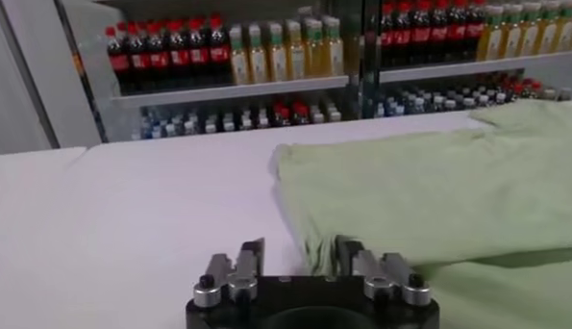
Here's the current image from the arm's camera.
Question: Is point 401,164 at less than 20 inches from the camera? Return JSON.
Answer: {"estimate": true}

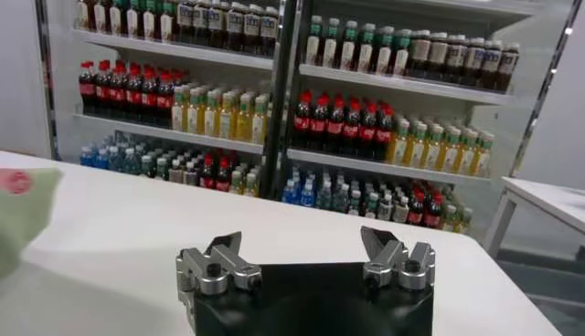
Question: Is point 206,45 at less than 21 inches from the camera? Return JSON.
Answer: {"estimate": false}

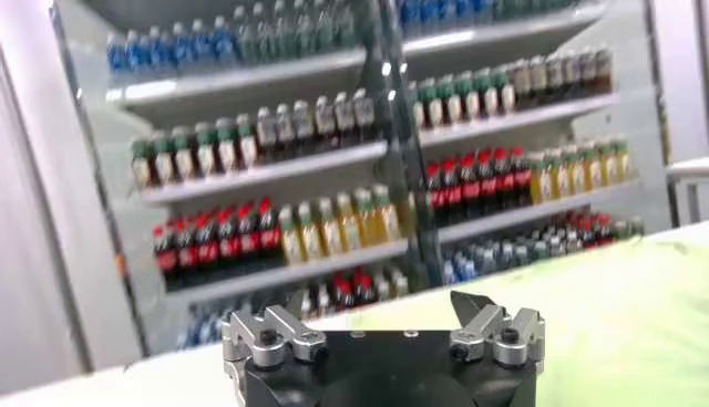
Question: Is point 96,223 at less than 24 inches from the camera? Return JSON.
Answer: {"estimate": false}

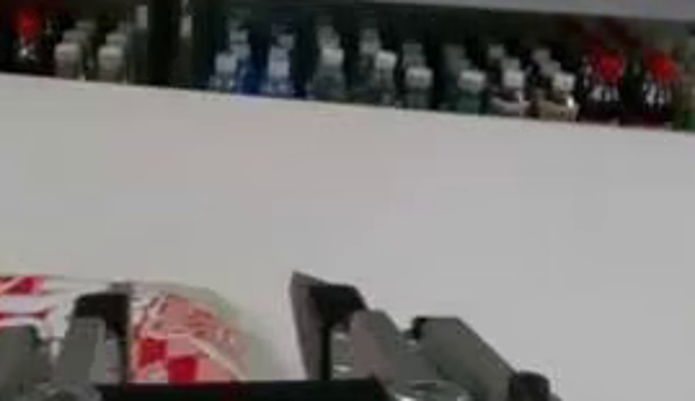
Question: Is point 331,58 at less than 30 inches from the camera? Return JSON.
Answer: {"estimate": false}

